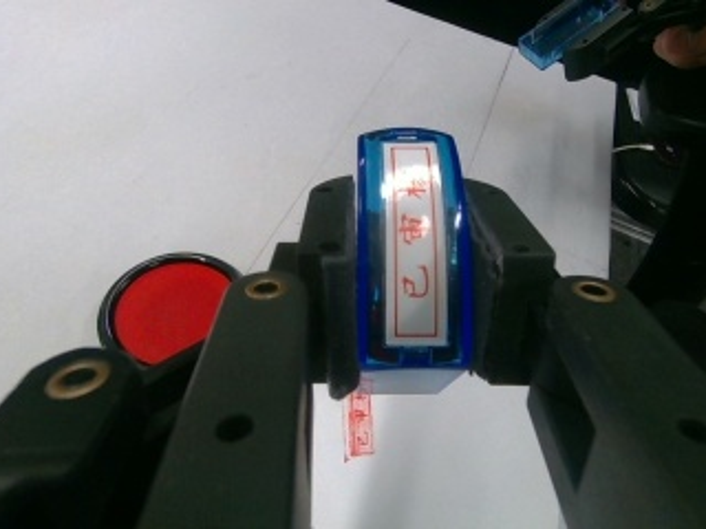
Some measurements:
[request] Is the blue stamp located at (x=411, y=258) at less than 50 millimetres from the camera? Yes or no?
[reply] no
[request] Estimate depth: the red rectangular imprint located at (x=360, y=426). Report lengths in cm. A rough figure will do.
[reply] 22
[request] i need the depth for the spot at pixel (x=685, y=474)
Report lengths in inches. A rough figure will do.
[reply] 2
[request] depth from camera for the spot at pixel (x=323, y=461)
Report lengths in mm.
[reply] 206
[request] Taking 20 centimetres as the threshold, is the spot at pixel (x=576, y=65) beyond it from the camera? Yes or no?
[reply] yes
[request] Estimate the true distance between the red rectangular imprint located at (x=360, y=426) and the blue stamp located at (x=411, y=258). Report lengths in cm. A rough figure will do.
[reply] 14
